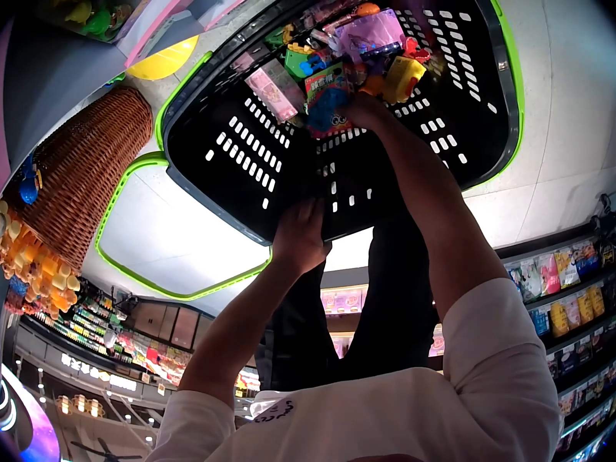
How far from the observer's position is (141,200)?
3.514ft

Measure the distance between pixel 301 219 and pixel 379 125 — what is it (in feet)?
0.70

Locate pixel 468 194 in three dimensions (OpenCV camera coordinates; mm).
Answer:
(703, -157, 858)

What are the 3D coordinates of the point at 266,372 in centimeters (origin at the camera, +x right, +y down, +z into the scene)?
(-8.5, 29.1, 42.0)

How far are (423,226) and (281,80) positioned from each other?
422mm

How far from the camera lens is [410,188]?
0.984 ft

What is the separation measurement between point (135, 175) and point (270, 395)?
1105 millimetres

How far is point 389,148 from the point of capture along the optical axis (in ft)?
1.11

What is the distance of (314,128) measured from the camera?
51.7 cm

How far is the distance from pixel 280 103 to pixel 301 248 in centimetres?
32.4

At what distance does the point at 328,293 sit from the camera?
1.40 m

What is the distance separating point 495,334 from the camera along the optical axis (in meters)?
0.14

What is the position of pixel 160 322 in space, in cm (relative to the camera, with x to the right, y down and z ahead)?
(-207.3, 130.6, 270.2)

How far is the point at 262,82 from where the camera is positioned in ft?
1.41

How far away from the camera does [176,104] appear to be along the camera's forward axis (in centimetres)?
24.9

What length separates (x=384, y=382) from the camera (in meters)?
0.22
